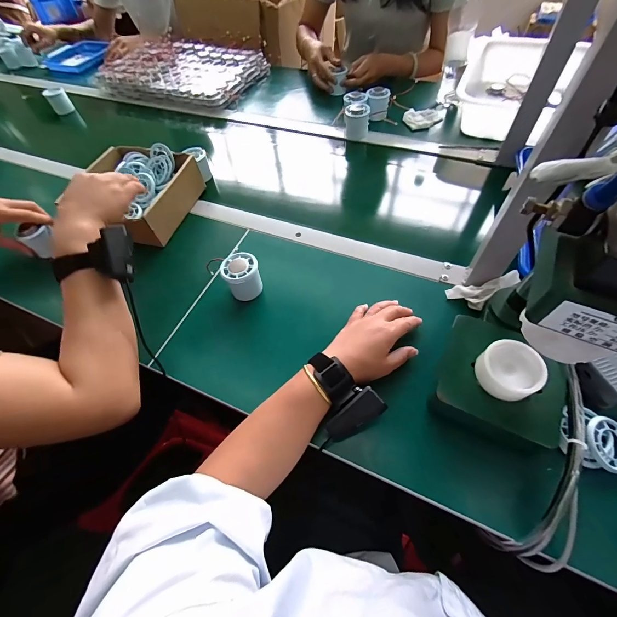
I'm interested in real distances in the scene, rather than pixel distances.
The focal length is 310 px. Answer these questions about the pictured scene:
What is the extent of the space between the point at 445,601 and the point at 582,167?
39.8 centimetres

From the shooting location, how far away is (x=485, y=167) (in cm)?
66.9

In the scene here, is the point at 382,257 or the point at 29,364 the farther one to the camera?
the point at 382,257

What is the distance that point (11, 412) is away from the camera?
0.304m

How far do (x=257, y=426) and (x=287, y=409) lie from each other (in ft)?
0.120

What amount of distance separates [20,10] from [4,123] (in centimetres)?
62.6

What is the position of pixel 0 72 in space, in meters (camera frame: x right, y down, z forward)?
(-1.296, -0.994, 1.292)

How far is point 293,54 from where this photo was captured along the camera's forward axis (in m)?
1.093

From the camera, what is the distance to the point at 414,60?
0.861 metres

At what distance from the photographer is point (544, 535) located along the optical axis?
1.012ft

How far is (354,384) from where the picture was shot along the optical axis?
0.364m

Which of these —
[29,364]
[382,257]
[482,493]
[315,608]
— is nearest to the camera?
[315,608]

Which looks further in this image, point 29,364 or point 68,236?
point 68,236

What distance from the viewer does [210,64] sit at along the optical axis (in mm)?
937

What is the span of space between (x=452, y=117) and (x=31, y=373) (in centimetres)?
98.8

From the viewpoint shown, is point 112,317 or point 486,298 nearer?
point 112,317

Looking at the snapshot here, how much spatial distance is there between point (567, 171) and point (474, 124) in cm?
60.6

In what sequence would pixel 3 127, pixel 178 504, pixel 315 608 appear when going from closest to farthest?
pixel 315 608, pixel 178 504, pixel 3 127

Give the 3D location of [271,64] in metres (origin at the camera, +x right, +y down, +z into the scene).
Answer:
(-0.122, -0.803, 1.013)

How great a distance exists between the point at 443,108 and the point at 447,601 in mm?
957

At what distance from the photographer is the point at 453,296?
464mm

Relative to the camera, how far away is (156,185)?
0.629 m

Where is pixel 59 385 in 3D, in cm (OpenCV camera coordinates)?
(-26.6, 8.2, 32.8)
